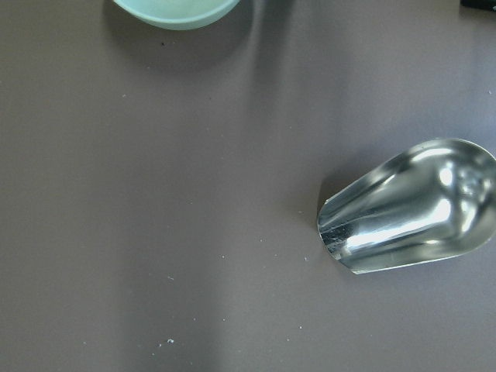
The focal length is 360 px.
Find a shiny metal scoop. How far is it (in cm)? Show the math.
Pixel: (422, 208)
Edge pixels: (399, 154), (419, 263)
Size in the image = √((419 − 399)² + (263 − 154)²) = 111 px
True size ≈ 9.5 cm
Distance from the camera = focal length × true size / size in the image = 360 × 9.5 / 111 = 30.8 cm
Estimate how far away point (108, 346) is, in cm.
32.8
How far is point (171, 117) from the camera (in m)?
0.326
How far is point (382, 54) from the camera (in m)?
0.325
